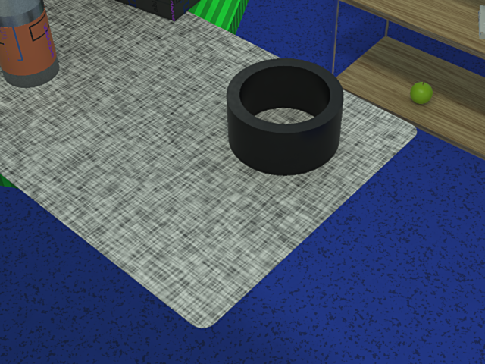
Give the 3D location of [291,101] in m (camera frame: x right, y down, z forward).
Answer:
(0.044, -0.073, 0.672)

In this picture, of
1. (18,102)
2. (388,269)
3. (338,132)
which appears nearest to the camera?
(338,132)

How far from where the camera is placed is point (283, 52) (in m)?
2.313

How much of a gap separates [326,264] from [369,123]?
110.2cm

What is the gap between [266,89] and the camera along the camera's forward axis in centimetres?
66.0

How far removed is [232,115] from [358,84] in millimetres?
1616

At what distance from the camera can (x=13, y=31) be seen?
2.174 feet

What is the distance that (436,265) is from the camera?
172.4cm

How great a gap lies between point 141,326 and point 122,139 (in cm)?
104.1

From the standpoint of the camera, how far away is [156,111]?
0.681m

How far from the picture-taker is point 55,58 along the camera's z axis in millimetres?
715

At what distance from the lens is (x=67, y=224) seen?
1.927ft

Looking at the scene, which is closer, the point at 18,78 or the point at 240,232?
the point at 240,232

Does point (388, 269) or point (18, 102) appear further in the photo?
point (388, 269)

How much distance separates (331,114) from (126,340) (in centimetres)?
112.6

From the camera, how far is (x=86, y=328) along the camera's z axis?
1626mm

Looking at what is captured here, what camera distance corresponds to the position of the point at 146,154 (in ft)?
2.103

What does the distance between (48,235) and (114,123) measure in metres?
1.214

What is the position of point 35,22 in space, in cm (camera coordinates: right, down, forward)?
(-18.6, -14.4, 66.9)

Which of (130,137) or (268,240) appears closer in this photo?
(268,240)

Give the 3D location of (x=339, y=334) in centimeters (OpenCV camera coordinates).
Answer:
(20.8, 32.9, 160.1)

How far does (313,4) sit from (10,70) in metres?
1.920

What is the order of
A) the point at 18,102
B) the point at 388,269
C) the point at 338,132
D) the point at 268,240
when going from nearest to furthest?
the point at 268,240 → the point at 338,132 → the point at 18,102 → the point at 388,269
